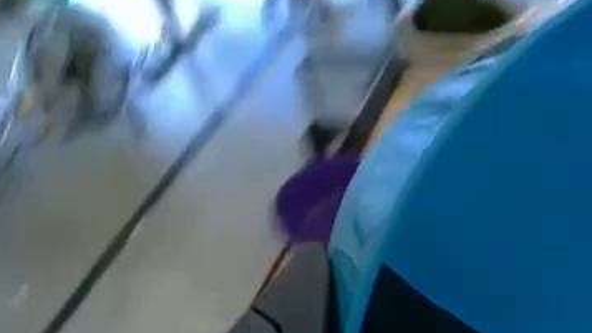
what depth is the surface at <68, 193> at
2.2 m
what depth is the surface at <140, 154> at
2.3 m
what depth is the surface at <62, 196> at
2.2 m
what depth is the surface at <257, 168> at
2.0 m
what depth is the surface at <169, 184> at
2.1 m
